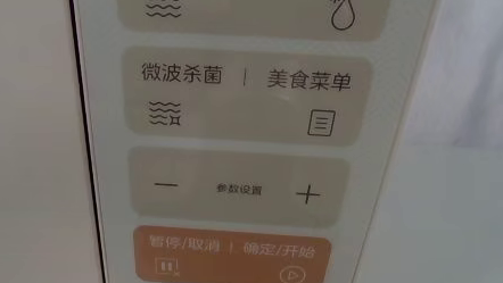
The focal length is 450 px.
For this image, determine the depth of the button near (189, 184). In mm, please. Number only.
124
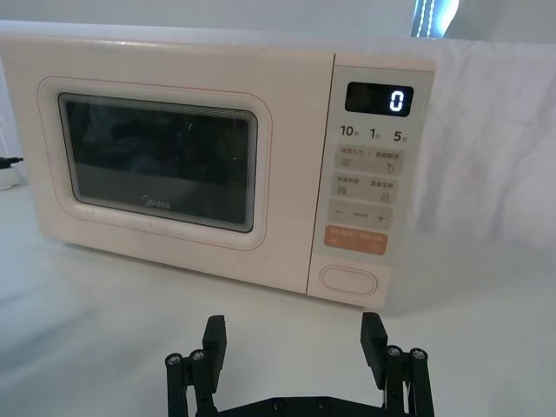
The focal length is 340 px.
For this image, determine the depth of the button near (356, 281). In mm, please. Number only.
347
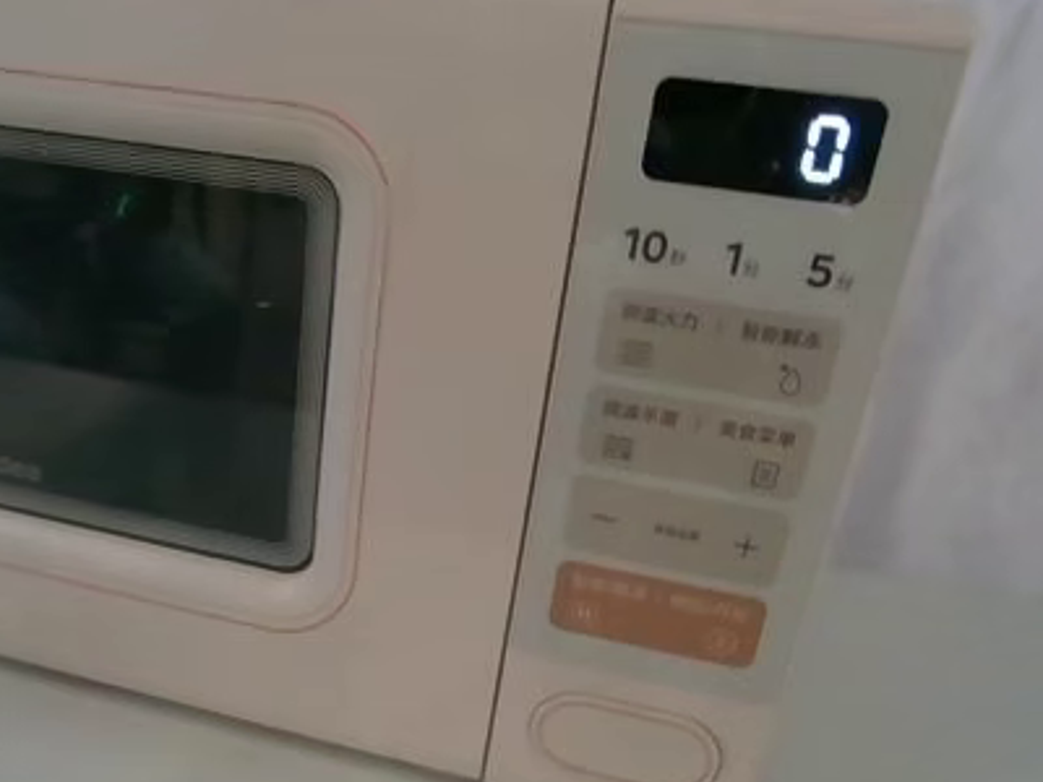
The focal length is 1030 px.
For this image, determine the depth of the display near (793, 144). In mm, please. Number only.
242
